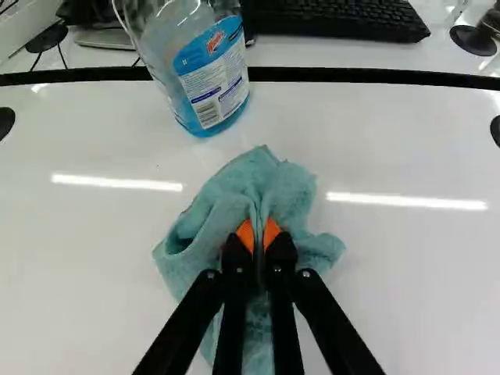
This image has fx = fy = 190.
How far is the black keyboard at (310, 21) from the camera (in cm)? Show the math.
Actual size ≈ 29.6 cm
Edges: (249, 21), (423, 21)
Apparent size = 423 − 249 = 174 px
Depth = focal length × actual size / apparent size = 190 × 29.6 / 174 = 32.3 cm
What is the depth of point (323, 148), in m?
0.255
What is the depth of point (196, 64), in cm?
17.5
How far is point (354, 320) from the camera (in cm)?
18.7
